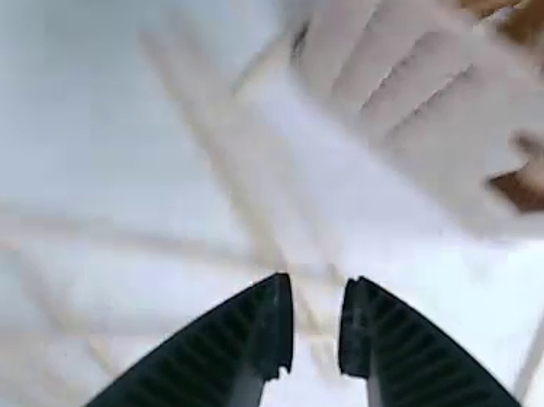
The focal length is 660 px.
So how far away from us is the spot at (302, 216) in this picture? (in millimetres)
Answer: 311 millimeters.
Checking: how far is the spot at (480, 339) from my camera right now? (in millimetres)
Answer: 311 millimeters.
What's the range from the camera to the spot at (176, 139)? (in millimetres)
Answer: 311 millimeters.
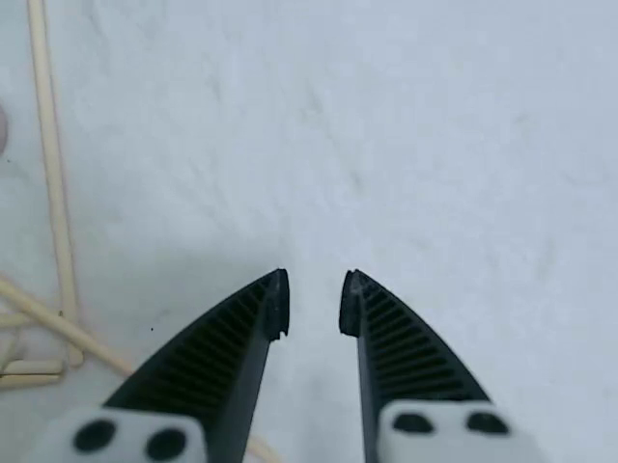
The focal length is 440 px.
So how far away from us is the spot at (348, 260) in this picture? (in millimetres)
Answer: 173 millimeters.
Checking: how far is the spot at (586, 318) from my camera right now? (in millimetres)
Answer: 166 millimeters.
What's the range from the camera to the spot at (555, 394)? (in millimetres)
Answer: 167 millimeters.
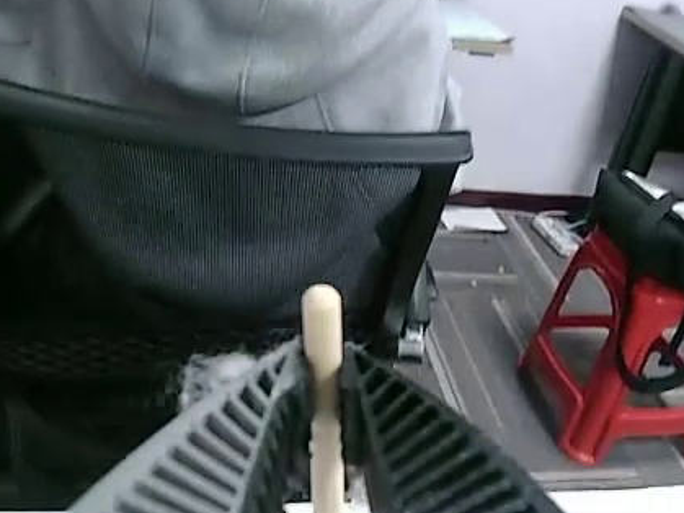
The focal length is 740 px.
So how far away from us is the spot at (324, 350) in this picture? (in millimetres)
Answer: 124 millimeters.
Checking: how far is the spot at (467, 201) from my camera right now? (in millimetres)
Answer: 2381 millimeters.
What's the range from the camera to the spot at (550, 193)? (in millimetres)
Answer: 2457 millimeters.
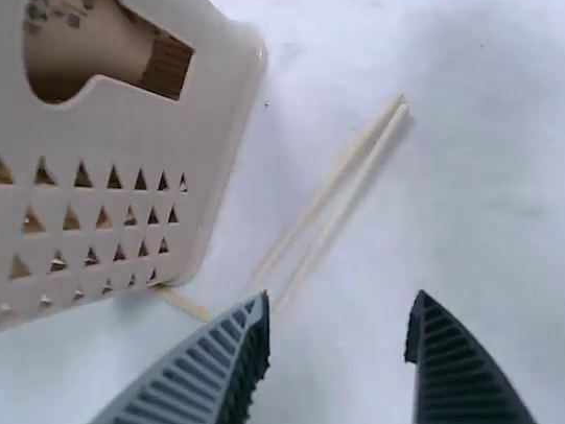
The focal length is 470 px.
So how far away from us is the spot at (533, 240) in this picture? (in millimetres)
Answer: 197 millimeters.
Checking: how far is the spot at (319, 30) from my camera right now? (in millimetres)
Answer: 211 millimeters.
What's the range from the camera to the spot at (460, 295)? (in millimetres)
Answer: 206 millimeters.
